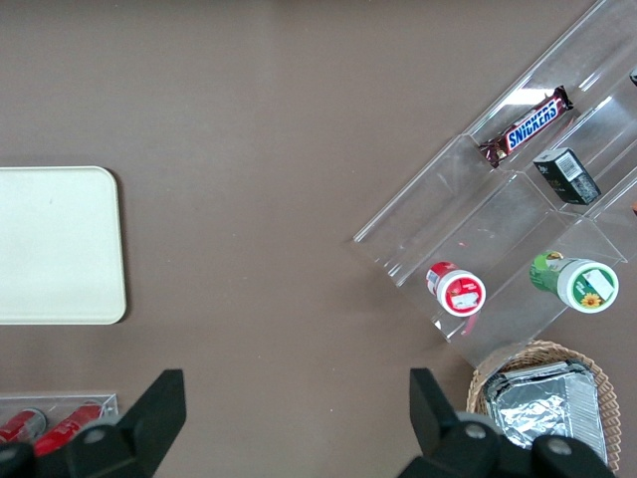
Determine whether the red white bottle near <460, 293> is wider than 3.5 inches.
No

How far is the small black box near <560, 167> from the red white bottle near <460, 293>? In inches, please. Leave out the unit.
7.9

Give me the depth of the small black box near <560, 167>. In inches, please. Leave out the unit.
18.4

